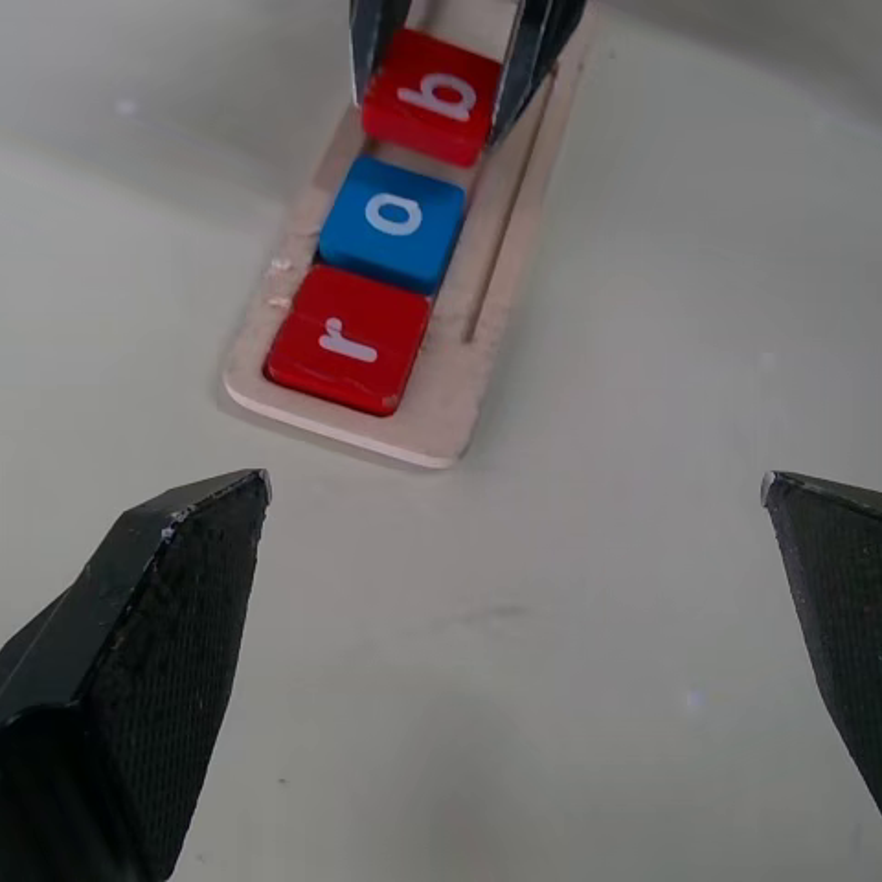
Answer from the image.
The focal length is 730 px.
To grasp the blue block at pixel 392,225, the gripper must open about 3 centimetres.
